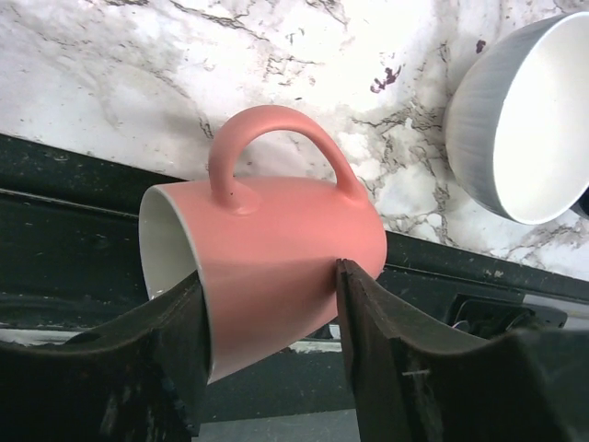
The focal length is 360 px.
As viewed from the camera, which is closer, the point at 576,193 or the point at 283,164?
the point at 283,164

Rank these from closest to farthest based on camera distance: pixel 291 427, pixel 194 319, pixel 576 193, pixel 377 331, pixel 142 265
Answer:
pixel 377 331
pixel 194 319
pixel 142 265
pixel 576 193
pixel 291 427

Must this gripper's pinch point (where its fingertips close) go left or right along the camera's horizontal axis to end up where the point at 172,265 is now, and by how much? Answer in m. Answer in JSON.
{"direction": "left", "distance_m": 0.056}

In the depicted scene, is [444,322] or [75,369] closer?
[75,369]

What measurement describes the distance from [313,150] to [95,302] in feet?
0.470

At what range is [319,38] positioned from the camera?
0.194 meters

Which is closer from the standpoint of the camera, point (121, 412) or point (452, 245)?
point (121, 412)

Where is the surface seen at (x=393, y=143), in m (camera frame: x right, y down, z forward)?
(0.063, -0.053, 0.237)

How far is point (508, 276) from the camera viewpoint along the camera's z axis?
0.354 m

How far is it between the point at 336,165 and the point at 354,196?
1.8cm

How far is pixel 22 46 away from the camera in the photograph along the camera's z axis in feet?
0.464

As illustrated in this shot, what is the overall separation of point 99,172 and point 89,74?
1.70 inches

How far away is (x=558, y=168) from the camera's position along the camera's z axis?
24.3 cm

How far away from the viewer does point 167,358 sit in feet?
0.286

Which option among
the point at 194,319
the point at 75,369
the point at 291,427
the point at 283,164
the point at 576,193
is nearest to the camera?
the point at 75,369

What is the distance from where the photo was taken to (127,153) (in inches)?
6.67

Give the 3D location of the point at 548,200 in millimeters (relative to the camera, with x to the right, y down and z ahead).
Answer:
(167, -15, 237)

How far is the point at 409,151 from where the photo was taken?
0.804 feet

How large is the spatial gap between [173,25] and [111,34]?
27 mm

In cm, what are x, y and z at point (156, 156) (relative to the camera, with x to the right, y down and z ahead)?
(-6.9, -3.3, 17.5)

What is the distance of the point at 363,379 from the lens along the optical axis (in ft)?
0.363

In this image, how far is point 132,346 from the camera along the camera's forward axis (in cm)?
7.0

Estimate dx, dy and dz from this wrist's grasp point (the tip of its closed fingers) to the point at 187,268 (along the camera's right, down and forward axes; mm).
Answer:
(-48, 3, 28)

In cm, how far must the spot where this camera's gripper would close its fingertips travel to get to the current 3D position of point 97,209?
9.8

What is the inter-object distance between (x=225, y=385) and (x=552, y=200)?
0.247 meters

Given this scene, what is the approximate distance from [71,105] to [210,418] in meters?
0.199

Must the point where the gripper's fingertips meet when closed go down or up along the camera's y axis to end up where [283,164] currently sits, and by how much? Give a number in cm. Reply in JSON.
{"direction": "up", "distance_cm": 5.3}
